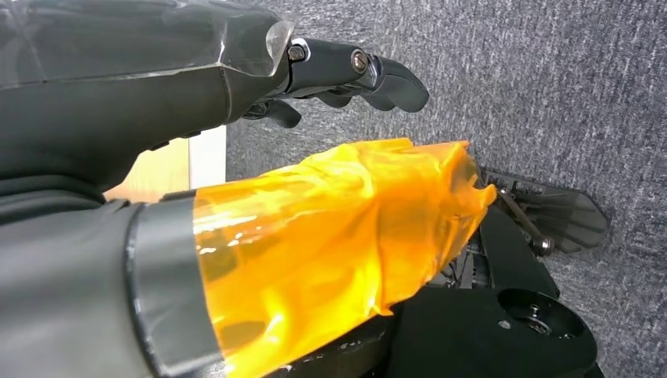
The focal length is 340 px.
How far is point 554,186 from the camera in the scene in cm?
46.3

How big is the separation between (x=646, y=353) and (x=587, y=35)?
0.40 m

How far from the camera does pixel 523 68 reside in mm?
467

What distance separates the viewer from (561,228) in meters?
0.45

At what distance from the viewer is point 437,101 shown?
1.814 feet

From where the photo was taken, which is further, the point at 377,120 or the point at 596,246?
the point at 377,120

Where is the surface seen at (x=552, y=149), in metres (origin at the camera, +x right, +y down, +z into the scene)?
(0.297, -0.057, 0.458)

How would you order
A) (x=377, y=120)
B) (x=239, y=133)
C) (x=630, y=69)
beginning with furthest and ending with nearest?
(x=239, y=133), (x=377, y=120), (x=630, y=69)

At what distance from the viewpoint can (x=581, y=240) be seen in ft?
1.44

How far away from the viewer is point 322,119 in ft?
2.36

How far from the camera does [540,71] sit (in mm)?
454

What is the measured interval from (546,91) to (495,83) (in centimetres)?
6.7

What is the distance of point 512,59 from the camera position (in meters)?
0.47

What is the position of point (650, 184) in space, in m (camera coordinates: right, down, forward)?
(0.373, -0.008, 0.397)

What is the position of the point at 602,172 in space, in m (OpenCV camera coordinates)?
(0.340, -0.024, 0.426)

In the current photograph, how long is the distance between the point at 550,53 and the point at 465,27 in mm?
125

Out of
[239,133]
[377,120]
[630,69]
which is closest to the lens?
[630,69]

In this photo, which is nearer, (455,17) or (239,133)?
(455,17)

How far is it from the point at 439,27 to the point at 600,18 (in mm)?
205

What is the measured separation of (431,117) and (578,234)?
10.53 inches

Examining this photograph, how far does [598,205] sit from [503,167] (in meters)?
0.12

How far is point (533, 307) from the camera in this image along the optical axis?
0.22m

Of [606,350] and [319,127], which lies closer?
[606,350]
